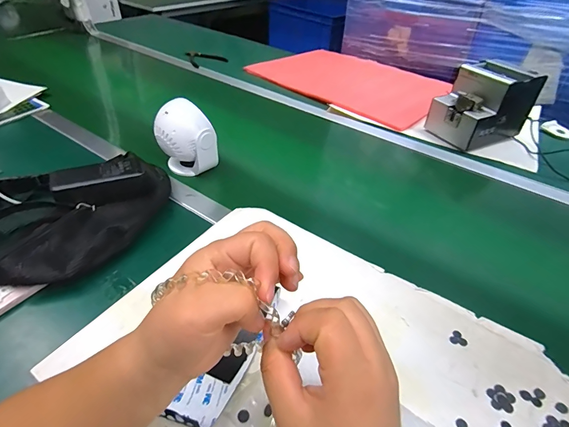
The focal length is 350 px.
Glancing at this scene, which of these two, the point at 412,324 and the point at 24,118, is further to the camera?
the point at 24,118

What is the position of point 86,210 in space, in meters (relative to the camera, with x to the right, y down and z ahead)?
(-0.293, -0.004, 0.511)

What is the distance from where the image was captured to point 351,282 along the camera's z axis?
0.460 metres

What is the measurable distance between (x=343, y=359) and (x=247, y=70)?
3.354 ft

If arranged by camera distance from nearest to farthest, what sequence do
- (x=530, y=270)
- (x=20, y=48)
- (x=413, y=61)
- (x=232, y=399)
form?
1. (x=232, y=399)
2. (x=530, y=270)
3. (x=413, y=61)
4. (x=20, y=48)

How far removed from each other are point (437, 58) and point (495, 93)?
0.421m

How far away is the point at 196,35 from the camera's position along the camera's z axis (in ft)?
4.591

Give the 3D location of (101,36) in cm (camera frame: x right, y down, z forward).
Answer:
(-67.4, -65.1, 127.1)

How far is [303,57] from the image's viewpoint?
1.162 meters

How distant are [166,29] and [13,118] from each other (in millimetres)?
883

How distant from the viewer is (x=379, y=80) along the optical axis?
1032mm

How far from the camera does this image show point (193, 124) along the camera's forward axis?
575mm

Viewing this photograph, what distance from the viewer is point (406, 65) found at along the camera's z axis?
112.0 centimetres

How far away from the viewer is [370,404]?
162mm

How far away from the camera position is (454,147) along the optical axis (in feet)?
2.516

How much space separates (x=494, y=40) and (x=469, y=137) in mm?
445

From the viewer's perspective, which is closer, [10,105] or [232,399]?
[232,399]

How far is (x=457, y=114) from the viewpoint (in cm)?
74.4

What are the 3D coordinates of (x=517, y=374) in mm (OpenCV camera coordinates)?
(253, 175, 375)

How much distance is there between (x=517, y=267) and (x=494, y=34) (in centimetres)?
66.2

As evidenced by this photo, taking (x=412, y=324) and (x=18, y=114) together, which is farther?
(x=18, y=114)

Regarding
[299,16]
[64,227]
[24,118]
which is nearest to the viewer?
[64,227]

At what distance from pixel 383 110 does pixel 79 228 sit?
0.751 metres
